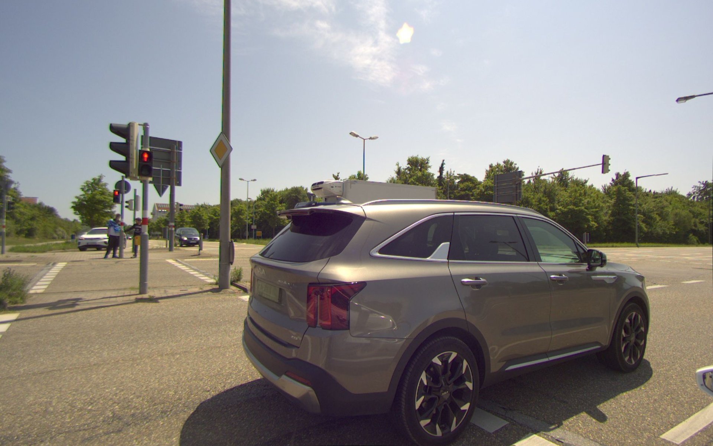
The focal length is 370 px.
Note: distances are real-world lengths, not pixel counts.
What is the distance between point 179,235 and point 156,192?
29.9 feet

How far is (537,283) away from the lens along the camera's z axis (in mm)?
3097

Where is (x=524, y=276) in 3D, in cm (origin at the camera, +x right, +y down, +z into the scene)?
(133, 39, 295)

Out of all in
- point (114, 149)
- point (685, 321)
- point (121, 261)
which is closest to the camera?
point (685, 321)

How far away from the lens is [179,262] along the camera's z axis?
44.8 feet

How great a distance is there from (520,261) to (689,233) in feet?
282

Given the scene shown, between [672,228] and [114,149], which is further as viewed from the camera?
[672,228]

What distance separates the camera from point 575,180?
177ft

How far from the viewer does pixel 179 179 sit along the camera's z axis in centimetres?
2317

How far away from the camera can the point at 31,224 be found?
57.2 m

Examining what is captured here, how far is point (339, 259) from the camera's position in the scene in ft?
7.40

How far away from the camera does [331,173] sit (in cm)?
6536

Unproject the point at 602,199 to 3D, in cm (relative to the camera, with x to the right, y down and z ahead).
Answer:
(3684, -378, 5545)

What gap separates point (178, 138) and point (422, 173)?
34141mm

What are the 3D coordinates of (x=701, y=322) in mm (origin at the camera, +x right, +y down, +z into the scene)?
(5694, 1543, 6082)

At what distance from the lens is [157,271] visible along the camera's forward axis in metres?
11.2

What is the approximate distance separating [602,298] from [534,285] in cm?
112

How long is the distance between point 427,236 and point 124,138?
7.09 meters

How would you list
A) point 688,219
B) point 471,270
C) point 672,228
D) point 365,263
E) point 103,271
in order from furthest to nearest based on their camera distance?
1. point 688,219
2. point 672,228
3. point 103,271
4. point 471,270
5. point 365,263

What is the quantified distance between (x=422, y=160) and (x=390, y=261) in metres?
60.0

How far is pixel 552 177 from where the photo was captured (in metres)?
52.2

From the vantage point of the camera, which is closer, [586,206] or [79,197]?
[79,197]

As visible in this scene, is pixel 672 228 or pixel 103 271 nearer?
pixel 103 271
